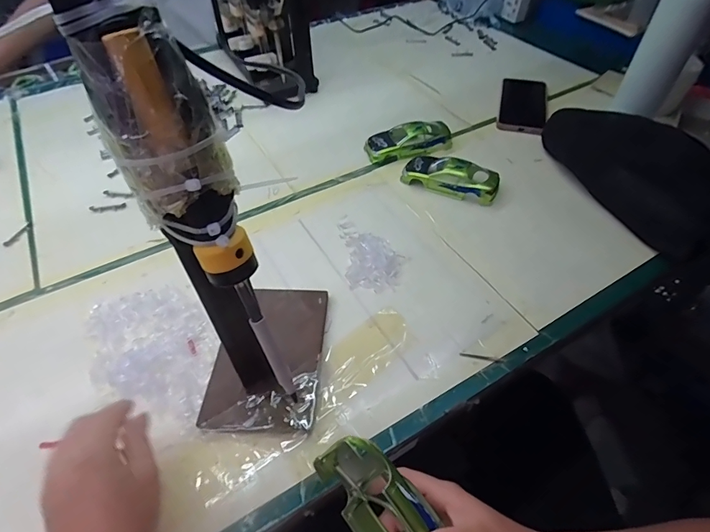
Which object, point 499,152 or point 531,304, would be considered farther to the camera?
point 499,152

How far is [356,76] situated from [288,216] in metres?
0.367

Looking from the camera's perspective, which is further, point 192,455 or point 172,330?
point 172,330

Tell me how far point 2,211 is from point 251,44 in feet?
1.578

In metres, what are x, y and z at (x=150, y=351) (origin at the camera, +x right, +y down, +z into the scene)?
(-0.200, 0.083, 0.401)

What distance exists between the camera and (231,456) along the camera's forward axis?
0.348m

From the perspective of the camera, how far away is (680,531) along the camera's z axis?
31.0cm

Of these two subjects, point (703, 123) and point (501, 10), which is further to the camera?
point (501, 10)

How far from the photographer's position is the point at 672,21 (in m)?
0.477

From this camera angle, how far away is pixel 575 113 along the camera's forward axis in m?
0.558

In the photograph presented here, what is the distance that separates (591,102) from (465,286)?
0.442 metres

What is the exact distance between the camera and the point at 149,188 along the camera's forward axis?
0.605 feet

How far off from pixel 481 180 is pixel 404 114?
0.223m

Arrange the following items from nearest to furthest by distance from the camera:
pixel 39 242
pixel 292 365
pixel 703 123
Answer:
pixel 292 365
pixel 39 242
pixel 703 123

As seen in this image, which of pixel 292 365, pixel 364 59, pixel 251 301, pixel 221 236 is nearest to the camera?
pixel 221 236

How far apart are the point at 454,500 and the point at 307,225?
34.6cm

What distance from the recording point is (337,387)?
385 mm

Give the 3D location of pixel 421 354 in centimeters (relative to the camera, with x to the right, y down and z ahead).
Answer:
(6.6, 8.7, 40.6)

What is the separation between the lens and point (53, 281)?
47.5cm

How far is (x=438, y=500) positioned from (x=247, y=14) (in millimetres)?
709

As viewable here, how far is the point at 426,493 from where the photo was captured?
0.291 meters

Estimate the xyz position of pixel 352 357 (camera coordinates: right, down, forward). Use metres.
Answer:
(-0.002, 0.090, 0.404)

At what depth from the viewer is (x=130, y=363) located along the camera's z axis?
390 mm
